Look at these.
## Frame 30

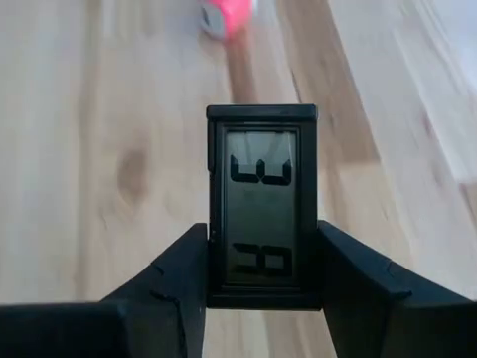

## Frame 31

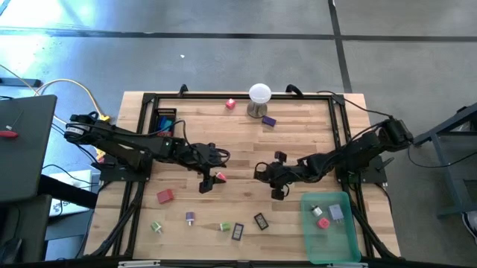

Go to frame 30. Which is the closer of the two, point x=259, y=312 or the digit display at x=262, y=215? The digit display at x=262, y=215 is in front.
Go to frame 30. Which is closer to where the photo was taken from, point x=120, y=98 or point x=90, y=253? Point x=90, y=253 is in front.
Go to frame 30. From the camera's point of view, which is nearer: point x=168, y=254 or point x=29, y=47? That would be point x=168, y=254.
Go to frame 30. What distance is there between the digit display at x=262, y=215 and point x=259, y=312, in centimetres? Straight line: 8.8 cm.
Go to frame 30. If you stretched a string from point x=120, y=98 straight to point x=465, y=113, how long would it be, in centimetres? ~23.3 cm
